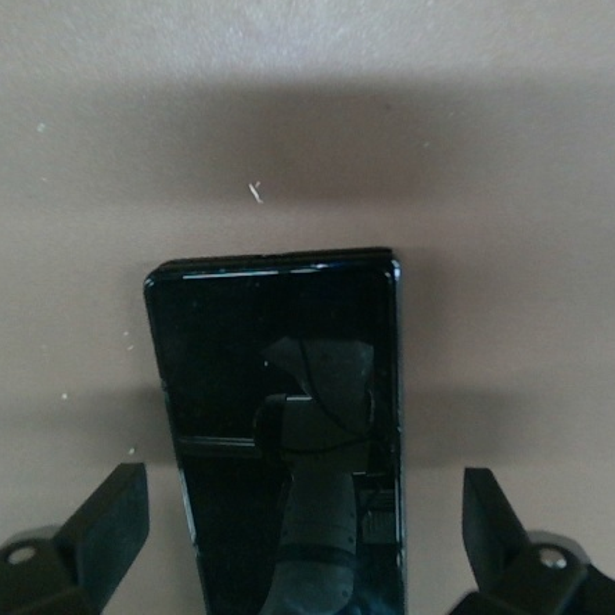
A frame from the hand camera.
Say the move that gets the fingers lined up with the phone located at (x=280, y=420). No need to be exact. Answer in a sentence.
The lateral and vertical move bringing the gripper in line with the phone located at (x=280, y=420) is 8 mm to the left and 21 mm up.

From the camera, how far is the phone located at (x=280, y=420)? No need to be exact. Answer in a sentence.
In camera coordinates, the phone located at (x=280, y=420) has a depth of 157 mm.

